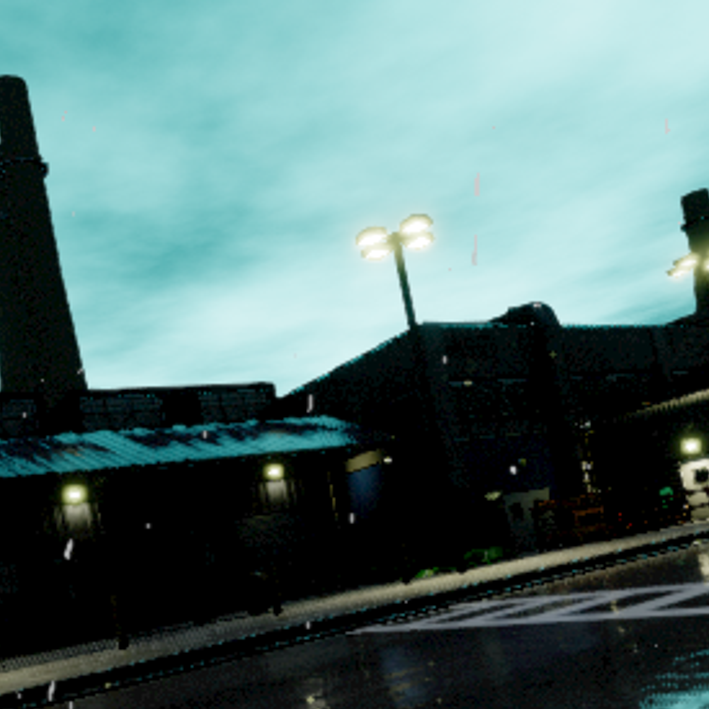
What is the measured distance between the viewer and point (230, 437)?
3372cm

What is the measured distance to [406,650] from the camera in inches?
395

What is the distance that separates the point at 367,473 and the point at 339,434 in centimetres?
390

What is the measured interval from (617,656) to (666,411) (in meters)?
30.4

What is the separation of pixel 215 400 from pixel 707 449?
22.2 meters

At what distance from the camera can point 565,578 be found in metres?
17.4

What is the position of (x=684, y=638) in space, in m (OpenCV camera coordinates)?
(3.05, 2.68, 7.54)

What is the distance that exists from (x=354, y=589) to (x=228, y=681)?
1958 centimetres

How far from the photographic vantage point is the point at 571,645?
26.9 feet

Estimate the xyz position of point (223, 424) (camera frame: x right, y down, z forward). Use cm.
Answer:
(-599, 338, 3680)

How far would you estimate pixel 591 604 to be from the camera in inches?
459

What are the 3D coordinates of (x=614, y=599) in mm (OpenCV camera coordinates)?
(3746, 3621, 11791)

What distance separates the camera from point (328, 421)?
39.0m

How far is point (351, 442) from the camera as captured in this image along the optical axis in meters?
33.8

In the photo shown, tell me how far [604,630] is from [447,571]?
2027 centimetres

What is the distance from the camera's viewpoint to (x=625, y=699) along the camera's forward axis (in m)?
5.45

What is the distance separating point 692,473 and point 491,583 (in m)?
21.0

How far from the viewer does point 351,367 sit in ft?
130
